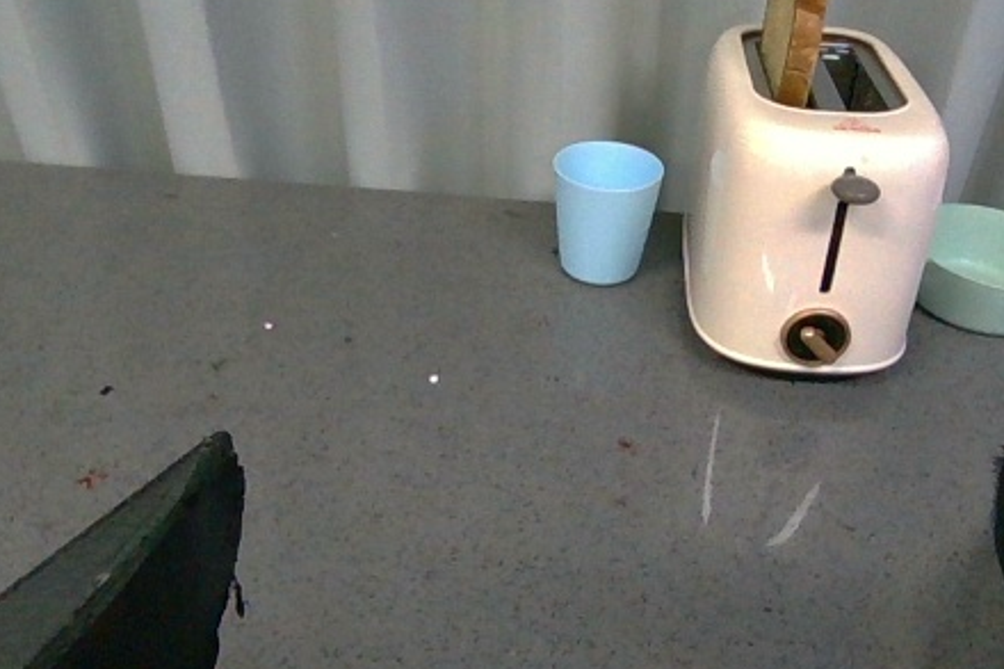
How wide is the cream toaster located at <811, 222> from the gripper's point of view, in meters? Roughly 0.138 meters.
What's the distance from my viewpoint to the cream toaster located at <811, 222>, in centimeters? Roughly 49.6 centimeters.
